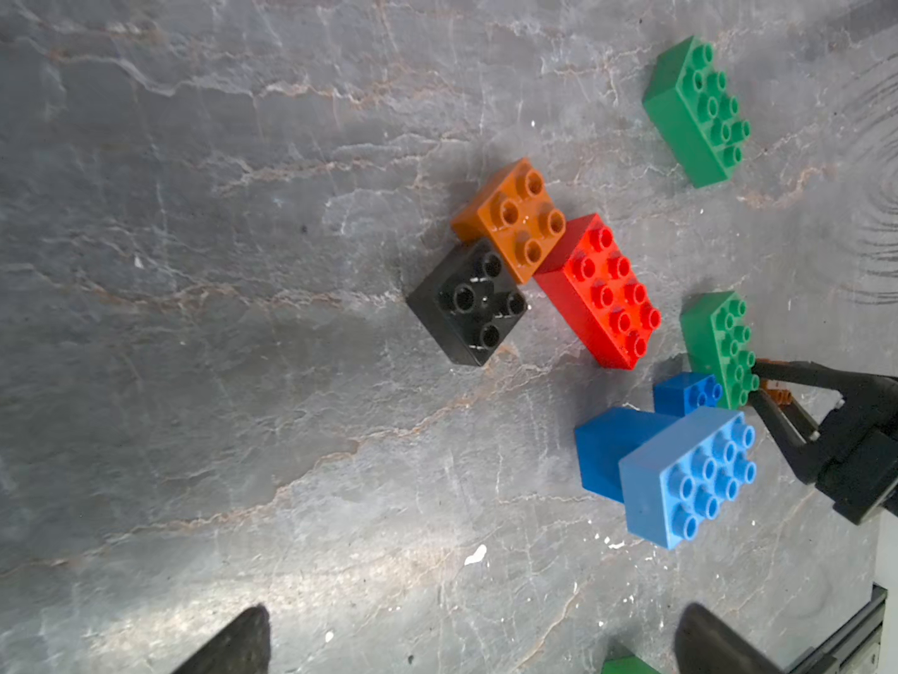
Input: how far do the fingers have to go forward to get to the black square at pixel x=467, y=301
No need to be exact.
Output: 8cm
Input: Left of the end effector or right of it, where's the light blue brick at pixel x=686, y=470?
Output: Right
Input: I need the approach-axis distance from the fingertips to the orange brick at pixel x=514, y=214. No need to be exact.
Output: 10cm
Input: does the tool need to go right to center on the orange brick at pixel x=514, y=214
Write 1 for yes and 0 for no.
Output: 1
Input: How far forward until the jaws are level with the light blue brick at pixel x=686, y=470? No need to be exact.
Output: 7cm
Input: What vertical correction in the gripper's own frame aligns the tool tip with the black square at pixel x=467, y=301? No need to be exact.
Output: 5cm up
